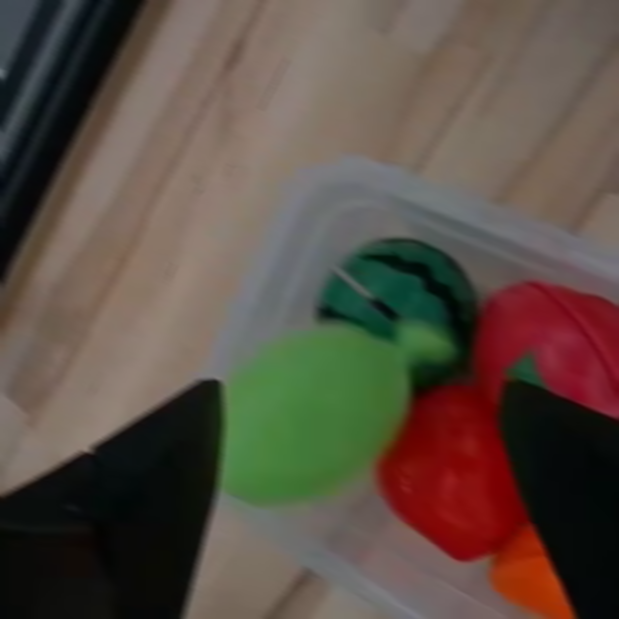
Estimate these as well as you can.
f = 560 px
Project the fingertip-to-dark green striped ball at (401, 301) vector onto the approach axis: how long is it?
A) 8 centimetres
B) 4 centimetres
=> A
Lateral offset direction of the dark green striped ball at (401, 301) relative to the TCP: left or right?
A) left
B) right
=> B
